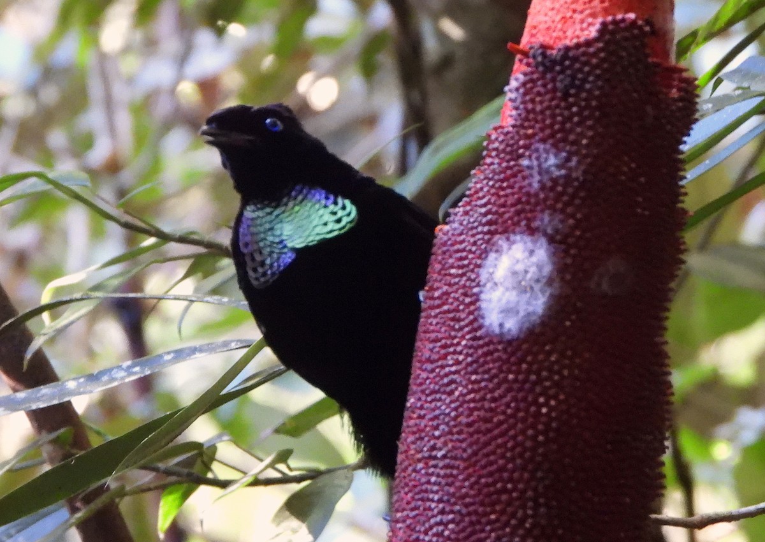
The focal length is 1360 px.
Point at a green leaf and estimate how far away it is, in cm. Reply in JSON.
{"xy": [187, 414], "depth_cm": 59.7}
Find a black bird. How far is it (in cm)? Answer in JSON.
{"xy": [325, 266], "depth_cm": 69.0}
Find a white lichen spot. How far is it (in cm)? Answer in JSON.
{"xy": [516, 284], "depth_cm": 53.5}
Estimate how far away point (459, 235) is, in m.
0.556
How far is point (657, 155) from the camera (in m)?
0.534
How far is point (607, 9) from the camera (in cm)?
54.2
